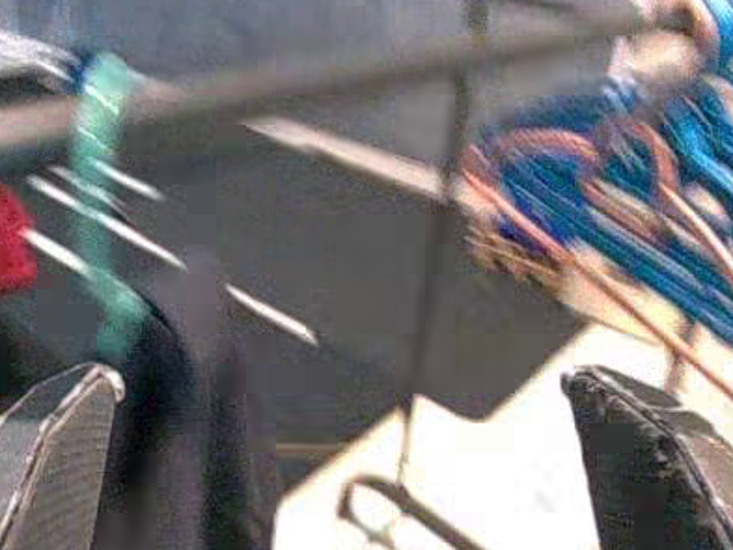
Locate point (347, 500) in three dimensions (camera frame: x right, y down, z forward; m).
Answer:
(-0.029, 0.347, 1.167)

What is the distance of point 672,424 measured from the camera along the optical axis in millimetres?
91

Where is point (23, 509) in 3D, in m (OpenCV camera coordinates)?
(-0.034, 0.024, 0.072)

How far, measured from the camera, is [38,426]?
8.3 centimetres

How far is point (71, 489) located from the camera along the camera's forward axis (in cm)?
8.7

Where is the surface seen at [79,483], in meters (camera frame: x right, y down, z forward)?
(-0.035, 0.026, 0.089)

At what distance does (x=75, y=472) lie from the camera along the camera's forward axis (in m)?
0.088

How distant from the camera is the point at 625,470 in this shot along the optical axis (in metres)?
0.095

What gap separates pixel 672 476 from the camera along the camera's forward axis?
0.085m

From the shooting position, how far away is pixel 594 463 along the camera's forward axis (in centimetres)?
10.4

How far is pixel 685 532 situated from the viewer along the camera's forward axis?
0.081m

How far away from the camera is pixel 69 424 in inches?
3.44
